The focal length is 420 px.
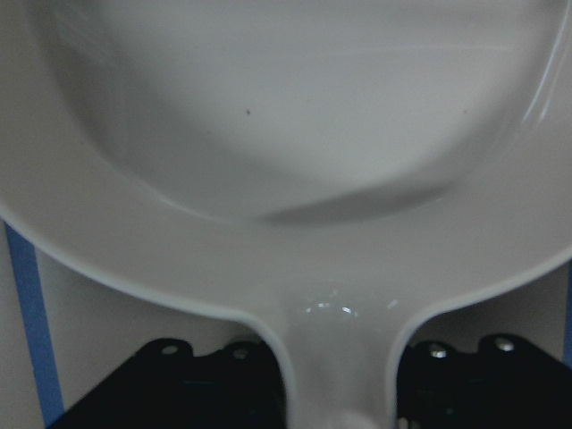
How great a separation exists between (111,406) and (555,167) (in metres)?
0.167

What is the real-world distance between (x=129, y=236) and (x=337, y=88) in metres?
0.095

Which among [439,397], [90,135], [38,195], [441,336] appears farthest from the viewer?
[441,336]

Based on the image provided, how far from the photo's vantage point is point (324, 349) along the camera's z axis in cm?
11.7

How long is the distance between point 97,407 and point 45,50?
0.408 feet

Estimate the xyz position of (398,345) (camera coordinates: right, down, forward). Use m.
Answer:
(0.029, 0.037, 0.116)

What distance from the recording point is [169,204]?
0.164 metres

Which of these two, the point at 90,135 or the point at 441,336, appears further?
the point at 441,336

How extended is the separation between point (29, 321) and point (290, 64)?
14.9 centimetres

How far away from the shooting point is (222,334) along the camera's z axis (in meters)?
0.177

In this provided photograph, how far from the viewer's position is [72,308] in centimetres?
17.3

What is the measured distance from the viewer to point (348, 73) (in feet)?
0.538

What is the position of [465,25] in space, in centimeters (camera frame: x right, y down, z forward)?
(6.8, -7.4, 16.4)

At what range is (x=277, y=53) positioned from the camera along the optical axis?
160 mm

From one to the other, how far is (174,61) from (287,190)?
0.065m

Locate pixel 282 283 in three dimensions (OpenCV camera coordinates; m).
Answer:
(-0.003, 0.023, 0.136)

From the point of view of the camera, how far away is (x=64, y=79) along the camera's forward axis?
151 mm

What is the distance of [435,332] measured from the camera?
188mm

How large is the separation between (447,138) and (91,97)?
14.0 centimetres

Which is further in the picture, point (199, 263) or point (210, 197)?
point (210, 197)

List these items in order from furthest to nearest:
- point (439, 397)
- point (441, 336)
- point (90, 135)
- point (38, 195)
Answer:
point (441, 336)
point (90, 135)
point (38, 195)
point (439, 397)

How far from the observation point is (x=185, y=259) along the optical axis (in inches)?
5.46

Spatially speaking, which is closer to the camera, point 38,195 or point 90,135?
point 38,195
